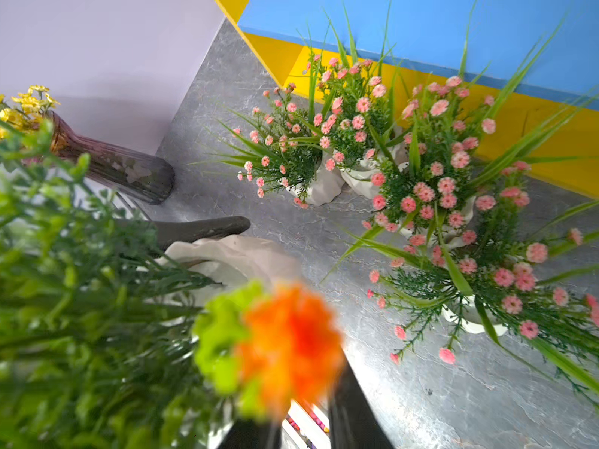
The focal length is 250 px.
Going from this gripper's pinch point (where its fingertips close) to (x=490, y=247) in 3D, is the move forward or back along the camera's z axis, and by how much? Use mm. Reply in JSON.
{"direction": "forward", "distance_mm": 85}

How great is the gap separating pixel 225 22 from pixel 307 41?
1.438 ft

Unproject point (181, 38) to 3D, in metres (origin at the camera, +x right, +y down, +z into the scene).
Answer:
(-0.273, -0.402, 0.577)

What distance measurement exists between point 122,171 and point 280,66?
351 mm

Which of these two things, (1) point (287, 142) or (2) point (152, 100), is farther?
(2) point (152, 100)

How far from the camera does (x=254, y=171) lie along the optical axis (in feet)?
0.972

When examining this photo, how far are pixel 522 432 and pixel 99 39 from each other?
865 mm

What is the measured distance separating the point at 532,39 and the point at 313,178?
0.222 meters

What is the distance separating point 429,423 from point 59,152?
63.5 centimetres

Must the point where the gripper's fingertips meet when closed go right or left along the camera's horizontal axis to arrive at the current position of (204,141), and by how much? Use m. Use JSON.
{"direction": "left", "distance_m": 0.209}

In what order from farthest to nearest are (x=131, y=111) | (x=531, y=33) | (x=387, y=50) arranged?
(x=131, y=111)
(x=387, y=50)
(x=531, y=33)

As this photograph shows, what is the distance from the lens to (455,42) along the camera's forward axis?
0.696 feet

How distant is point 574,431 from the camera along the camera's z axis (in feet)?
0.796

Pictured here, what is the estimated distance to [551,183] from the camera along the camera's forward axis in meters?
0.278

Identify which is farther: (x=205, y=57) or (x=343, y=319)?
(x=205, y=57)

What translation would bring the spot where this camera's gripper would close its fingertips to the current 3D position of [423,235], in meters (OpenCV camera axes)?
(0.099, -0.040, 0.108)

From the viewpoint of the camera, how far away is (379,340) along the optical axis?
33.0cm

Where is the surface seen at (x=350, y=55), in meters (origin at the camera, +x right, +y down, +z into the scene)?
(0.054, -0.166, 0.260)

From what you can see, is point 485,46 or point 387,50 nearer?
point 485,46

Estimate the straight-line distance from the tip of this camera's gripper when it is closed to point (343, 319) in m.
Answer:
0.276

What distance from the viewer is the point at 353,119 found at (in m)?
0.224

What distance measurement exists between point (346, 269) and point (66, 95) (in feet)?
2.098

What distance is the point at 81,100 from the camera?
529 millimetres

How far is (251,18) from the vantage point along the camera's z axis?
0.333m

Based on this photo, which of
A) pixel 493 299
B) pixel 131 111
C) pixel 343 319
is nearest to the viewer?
pixel 493 299

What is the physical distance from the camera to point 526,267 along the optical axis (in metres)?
0.161

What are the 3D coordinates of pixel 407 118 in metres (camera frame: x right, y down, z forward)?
(0.077, -0.070, 0.176)
